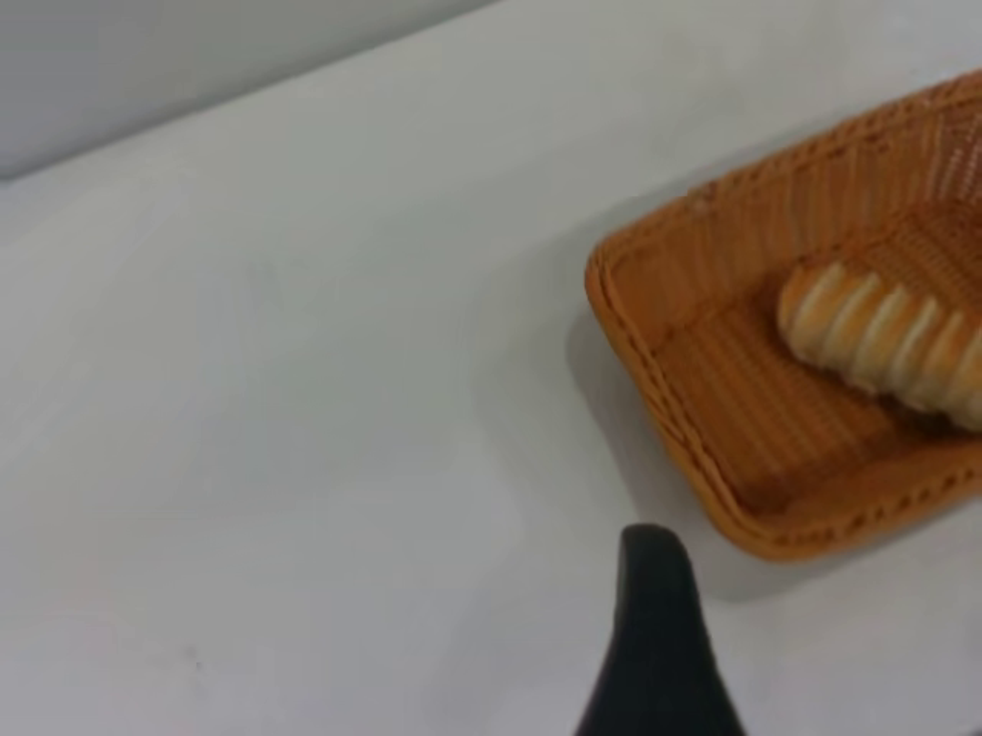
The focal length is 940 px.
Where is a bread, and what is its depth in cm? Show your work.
Position in the image: (895, 341)
Opposite edges: (869, 391), (909, 291)
Size in the image = sqrt((909 - 869)^2 + (391 - 291)^2) = 108 px
Real size ≈ 5.7 cm
Distance = focal length * real size / size in the image = 940 * 5.7 / 108 = 49.6 cm
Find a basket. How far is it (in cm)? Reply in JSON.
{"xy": [803, 466], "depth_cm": 52.0}
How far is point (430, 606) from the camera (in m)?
0.513
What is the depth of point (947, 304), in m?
0.551
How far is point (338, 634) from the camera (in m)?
0.510
